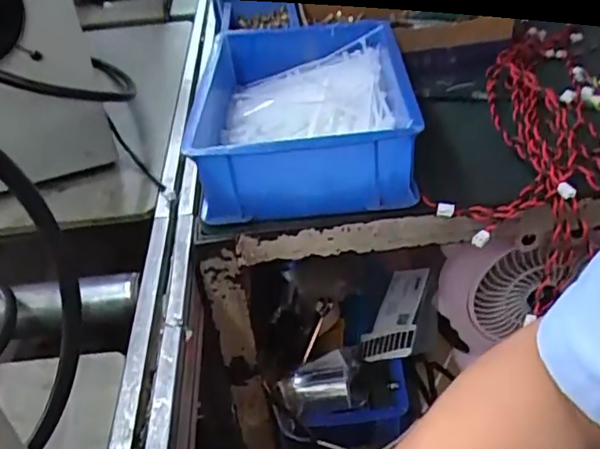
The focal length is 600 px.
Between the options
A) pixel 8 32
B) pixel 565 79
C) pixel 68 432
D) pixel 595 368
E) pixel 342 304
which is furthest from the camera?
pixel 342 304

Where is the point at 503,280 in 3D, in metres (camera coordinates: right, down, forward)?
(0.266, 0.074, 0.786)

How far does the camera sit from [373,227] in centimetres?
55.5

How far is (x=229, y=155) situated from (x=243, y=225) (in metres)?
0.074

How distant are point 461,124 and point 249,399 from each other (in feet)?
1.385

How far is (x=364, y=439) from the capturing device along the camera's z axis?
77.6cm

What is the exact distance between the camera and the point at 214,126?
63.9cm

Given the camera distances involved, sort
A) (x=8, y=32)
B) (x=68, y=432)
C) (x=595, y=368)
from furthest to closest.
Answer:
1. (x=8, y=32)
2. (x=68, y=432)
3. (x=595, y=368)

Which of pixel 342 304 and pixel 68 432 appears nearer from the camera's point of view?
pixel 68 432

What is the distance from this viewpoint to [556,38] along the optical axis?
860 millimetres

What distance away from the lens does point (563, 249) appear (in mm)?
559

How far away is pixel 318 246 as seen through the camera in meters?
0.562

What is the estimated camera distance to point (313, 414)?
2.427 ft

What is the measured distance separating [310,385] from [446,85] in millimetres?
425

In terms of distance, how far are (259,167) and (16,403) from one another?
0.257 meters

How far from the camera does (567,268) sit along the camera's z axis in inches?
22.30

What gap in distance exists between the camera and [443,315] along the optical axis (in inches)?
31.79

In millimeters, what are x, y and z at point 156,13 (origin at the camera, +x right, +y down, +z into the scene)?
(-283, -417, 1185)

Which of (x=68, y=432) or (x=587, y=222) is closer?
(x=68, y=432)

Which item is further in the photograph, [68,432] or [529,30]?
[529,30]

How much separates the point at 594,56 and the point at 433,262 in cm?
35.2

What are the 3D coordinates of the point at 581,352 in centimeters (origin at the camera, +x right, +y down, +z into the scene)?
(14.1, 6.4, 30.0)

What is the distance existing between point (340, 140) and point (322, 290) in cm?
45.0
